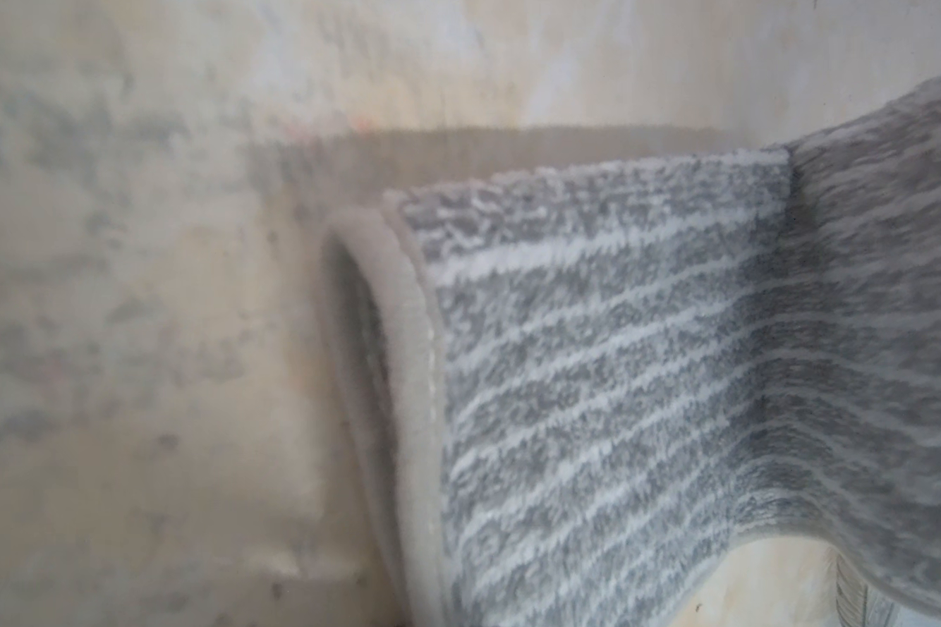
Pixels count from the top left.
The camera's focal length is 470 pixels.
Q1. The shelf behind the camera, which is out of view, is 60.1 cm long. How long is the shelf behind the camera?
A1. The shelf behind the camera is 60.1 cm long.

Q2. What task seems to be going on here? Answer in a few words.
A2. Handling or folding fabric

Q3. The dishcloth near [619, 378] is on the left or the right of the end effector?
A3. right

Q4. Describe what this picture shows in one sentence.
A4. A grey fabric item with white stripes and a pale edge is bent into folds on a beige, mottled surface.

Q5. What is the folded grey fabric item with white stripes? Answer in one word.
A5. Cloth

Q6. What's the z-distance of the dishcloth near [619, 378] from the camera?
A6. roughly 0.100 metres

